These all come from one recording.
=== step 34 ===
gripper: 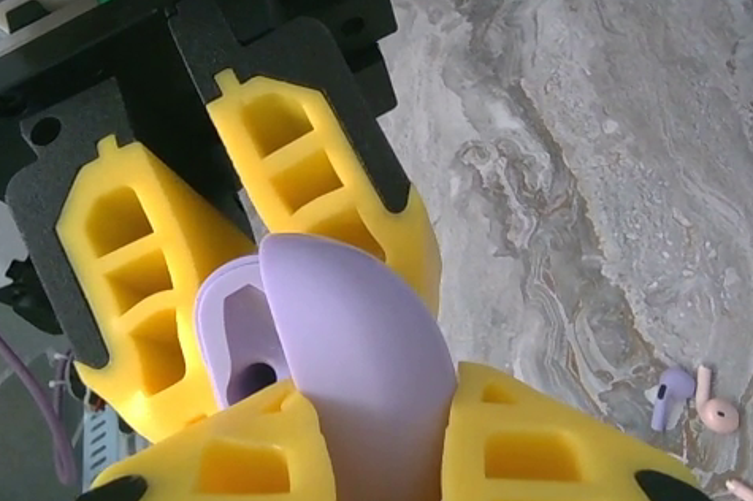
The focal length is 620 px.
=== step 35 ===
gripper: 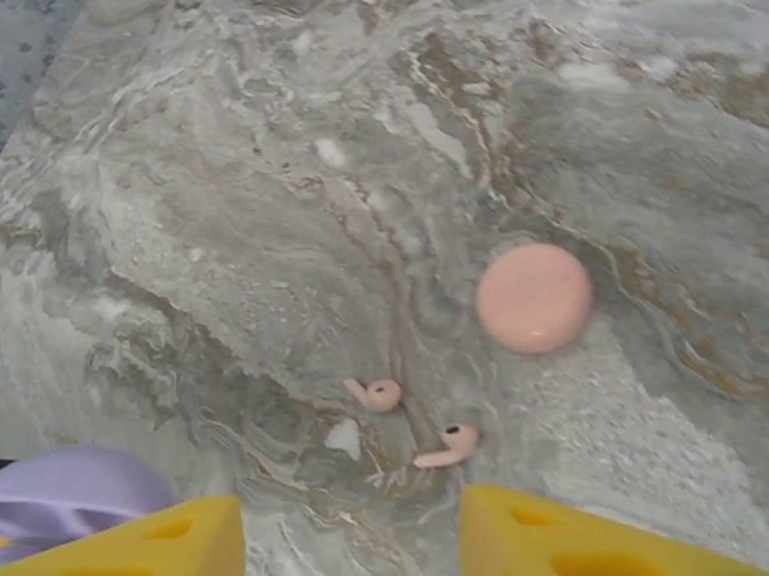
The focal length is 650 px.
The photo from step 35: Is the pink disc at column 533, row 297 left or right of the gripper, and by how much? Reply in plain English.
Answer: I'd say 8.0 centimetres right.
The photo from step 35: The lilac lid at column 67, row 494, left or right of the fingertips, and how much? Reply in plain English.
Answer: 5.5 centimetres left to line up with the lilac lid at column 67, row 494.
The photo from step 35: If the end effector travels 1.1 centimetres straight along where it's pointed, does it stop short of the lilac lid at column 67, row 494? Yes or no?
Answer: Yes.
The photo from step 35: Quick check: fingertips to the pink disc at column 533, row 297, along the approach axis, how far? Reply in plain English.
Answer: 17.4 centimetres ahead.
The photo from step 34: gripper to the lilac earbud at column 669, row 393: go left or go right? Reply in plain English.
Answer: That's right.
